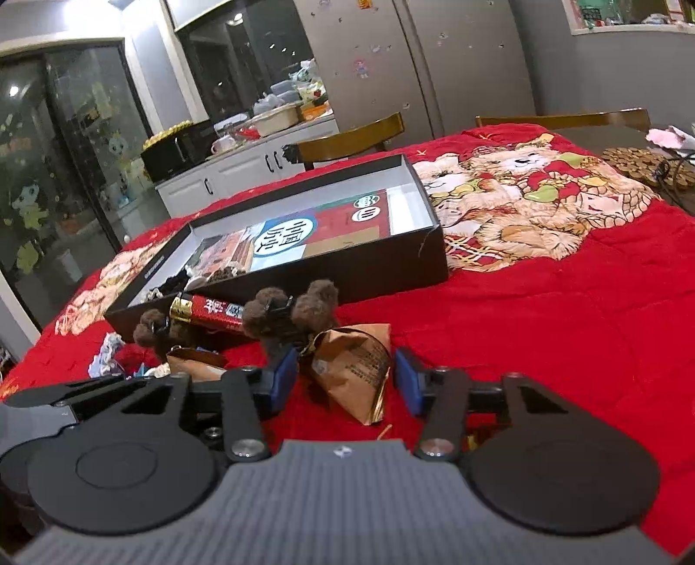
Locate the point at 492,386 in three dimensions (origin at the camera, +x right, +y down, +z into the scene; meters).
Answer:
(0.043, 0.032, 0.083)

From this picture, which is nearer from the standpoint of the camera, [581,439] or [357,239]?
[581,439]

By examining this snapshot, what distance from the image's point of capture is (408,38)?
1.060 meters

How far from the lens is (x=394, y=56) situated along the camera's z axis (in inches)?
43.87

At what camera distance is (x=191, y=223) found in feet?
1.434

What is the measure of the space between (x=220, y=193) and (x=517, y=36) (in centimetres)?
188.0

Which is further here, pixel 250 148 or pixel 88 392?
pixel 250 148

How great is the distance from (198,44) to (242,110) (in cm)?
68.0

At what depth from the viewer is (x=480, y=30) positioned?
0.985 m

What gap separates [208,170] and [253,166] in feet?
1.034

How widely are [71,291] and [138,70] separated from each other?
5.675ft

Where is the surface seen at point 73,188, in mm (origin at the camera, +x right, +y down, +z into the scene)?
(-1597, -516, 1363)

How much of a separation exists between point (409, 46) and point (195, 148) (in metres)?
1.427

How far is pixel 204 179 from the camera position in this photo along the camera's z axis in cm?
186.7

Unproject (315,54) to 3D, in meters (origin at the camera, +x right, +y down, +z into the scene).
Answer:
(-0.120, -0.937, 1.136)

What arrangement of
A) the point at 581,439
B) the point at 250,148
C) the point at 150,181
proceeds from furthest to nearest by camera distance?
the point at 150,181 → the point at 250,148 → the point at 581,439

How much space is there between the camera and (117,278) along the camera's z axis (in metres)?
0.484

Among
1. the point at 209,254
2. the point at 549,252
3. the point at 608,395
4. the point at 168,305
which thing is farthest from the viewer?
the point at 209,254

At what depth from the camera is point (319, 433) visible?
0.462 feet

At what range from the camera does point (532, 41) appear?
95.2cm

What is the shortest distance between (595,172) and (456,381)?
32.8cm

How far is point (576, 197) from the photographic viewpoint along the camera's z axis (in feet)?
0.784

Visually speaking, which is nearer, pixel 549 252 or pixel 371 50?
pixel 549 252
